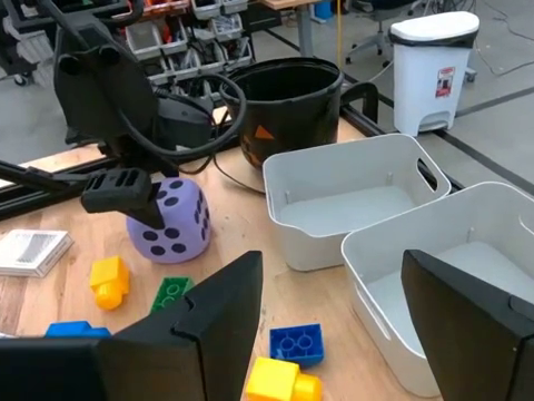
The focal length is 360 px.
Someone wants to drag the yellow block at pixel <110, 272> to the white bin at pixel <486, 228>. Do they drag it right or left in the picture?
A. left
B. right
B
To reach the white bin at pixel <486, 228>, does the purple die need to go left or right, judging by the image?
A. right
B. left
A
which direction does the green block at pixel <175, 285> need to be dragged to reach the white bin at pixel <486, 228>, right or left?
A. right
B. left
A
